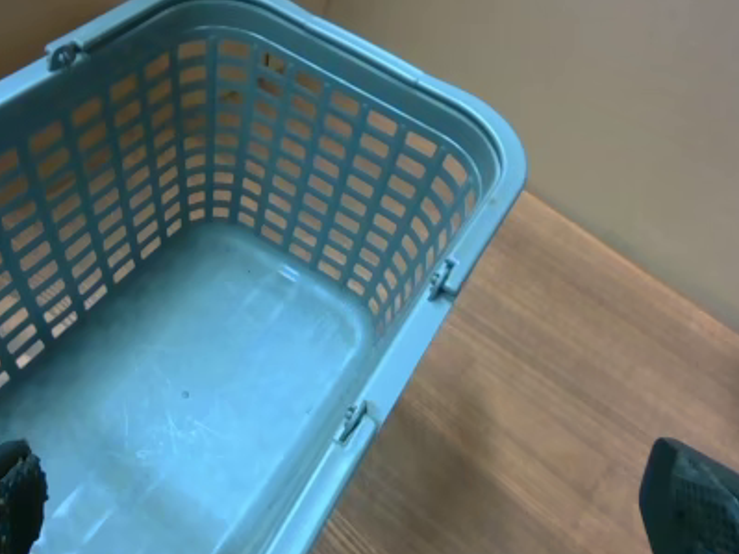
1. Please report the distance between the lens and the point at 430,43.
Options: 80.9 centimetres | 165.0 centimetres
80.9 centimetres
2. Please report the distance between the lens and the point at 13,113.
Options: 35.2 centimetres | 50.5 centimetres
35.2 centimetres
3. Please report the distance between the lens and the point at 526,375.
Options: 34.0 centimetres | 65.8 centimetres
65.8 centimetres
4. Please report the distance between the lens and the point at 99,25.
Options: 23.2 centimetres | 8.2 centimetres | 13.8 centimetres | 39.1 centimetres
39.1 centimetres
5. Please report the distance between the lens and the point at 152,282.
Options: 101.0 centimetres | 179.2 centimetres | 32.1 centimetres | 57.0 centimetres
57.0 centimetres
6. Please report the distance between the lens and the point at 245,206.
Options: 215.1 centimetres | 405.7 centimetres | 60.5 centimetres | 114.1 centimetres
60.5 centimetres
7. What is the direct line distance between the point at 245,206 and the point at 430,43?
Options: 21.8 centimetres | 38.1 centimetres | 12.5 centimetres
38.1 centimetres
8. Report the depth value at the point at 299,514.
Options: 5.5 centimetres | 11.6 centimetres | 24.7 centimetres | 2.6 centimetres
24.7 centimetres
